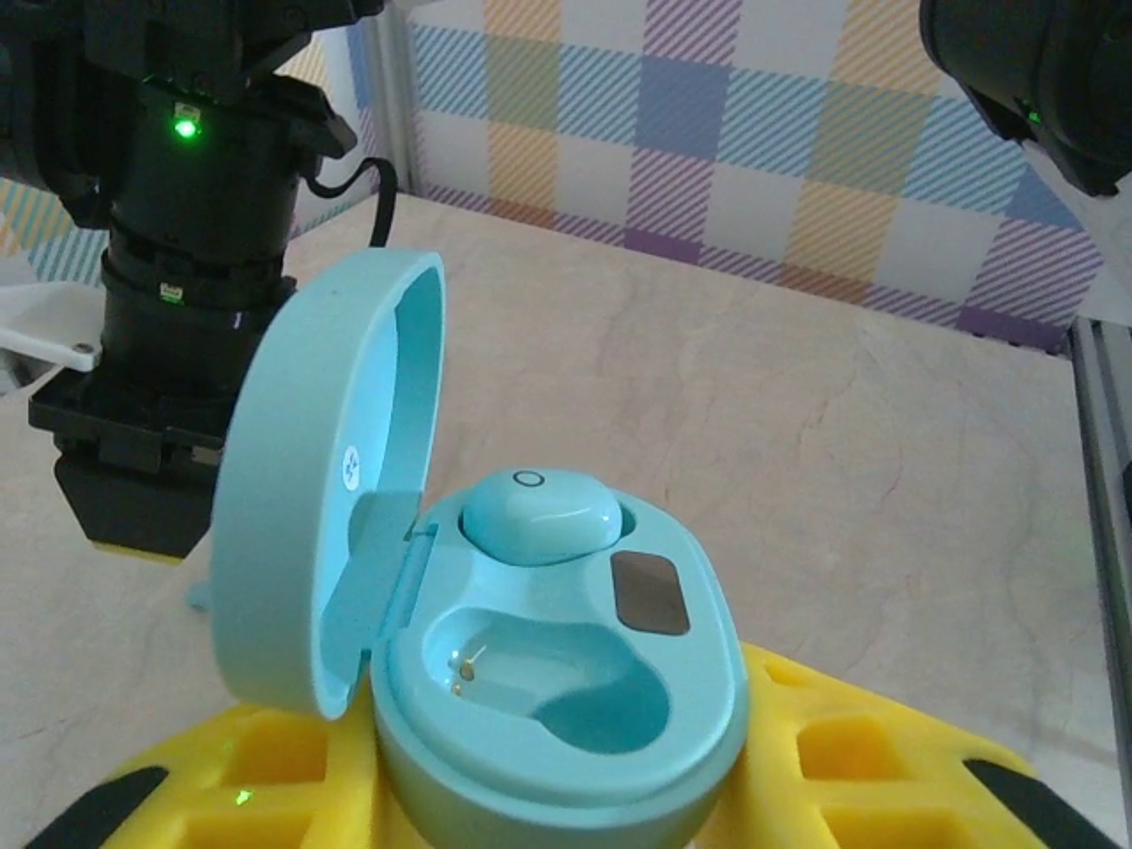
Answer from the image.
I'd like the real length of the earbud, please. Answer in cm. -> 2.1 cm
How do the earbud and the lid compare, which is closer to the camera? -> the lid
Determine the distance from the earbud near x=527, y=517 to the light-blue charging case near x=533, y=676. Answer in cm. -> 2.0 cm
